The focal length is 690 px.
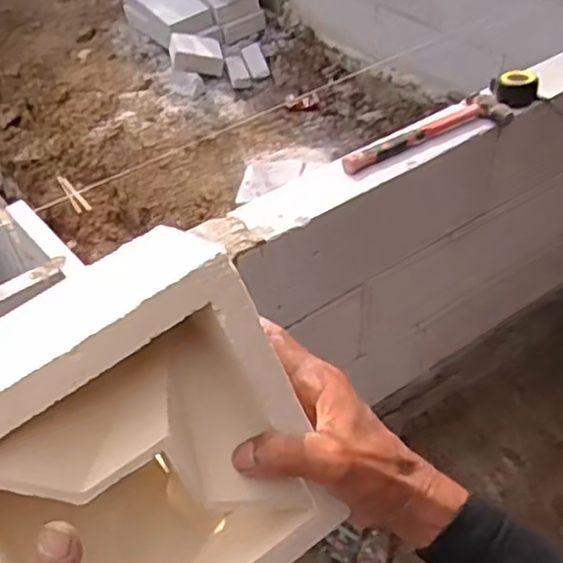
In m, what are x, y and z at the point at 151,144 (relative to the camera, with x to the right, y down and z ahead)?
(-0.431, -0.444, 2.325)

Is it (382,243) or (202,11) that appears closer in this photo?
(382,243)

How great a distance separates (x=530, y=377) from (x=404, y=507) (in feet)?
4.311

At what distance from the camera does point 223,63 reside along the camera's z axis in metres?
2.436

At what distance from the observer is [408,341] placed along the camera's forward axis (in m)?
1.396

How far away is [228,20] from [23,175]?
91.4cm

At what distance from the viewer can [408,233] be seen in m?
1.246

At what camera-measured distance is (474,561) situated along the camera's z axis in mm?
406

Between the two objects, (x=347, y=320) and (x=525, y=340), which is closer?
(x=347, y=320)

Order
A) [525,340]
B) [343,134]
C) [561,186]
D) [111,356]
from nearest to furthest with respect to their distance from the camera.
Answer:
[111,356] → [561,186] → [525,340] → [343,134]

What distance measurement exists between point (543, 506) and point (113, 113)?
5.944 feet

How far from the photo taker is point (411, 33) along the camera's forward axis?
218.0 centimetres

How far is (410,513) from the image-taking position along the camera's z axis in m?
0.411

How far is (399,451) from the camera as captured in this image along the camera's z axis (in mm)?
414

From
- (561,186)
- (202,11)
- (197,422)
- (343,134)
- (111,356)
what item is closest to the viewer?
(111,356)

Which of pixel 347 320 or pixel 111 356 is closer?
pixel 111 356

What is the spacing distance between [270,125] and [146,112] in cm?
42.8

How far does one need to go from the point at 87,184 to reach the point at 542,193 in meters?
1.550

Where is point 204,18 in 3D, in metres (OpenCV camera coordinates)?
(-0.269, -0.894, 2.484)

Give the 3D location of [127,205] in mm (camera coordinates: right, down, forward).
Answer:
(-505, -244, 2276)

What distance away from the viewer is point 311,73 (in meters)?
2.429

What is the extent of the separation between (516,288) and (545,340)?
184 mm

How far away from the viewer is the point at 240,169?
2204mm
